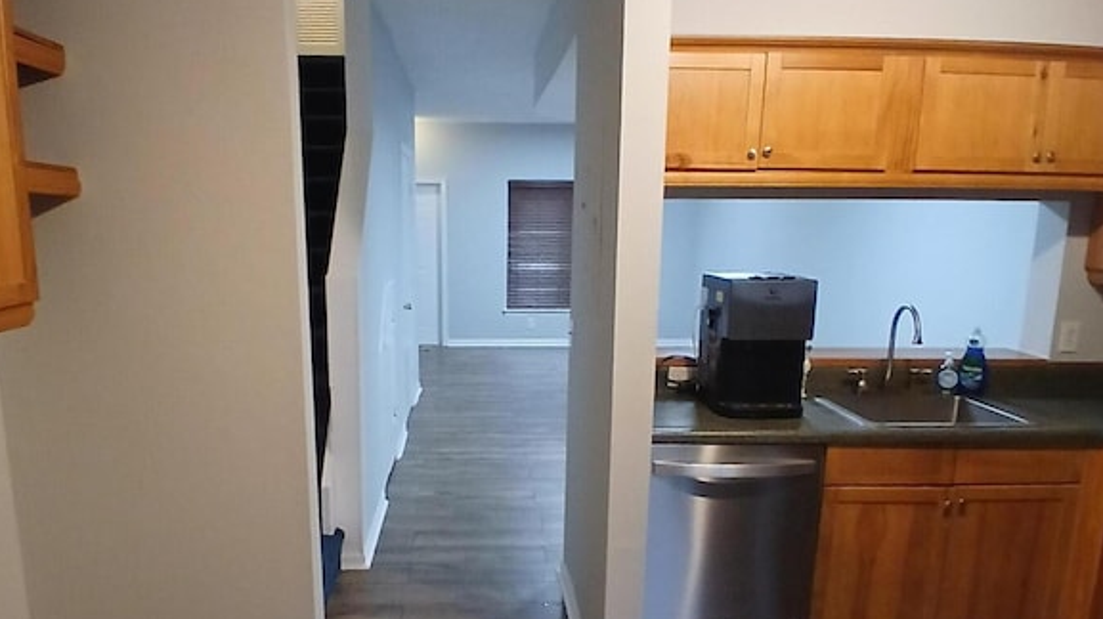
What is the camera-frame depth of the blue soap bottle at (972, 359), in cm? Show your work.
Edge pixels: (975, 329), (972, 397)
Real span across the line of sight ≈ 26.6 cm
Apparent span = √((975 − 972)² + (397 − 329)²) = 68 px
Focal length ≈ 740 px
Distance = focal length × real span ÷ apparent span = 740 × 26.6 ÷ 68 = 289.5 cm
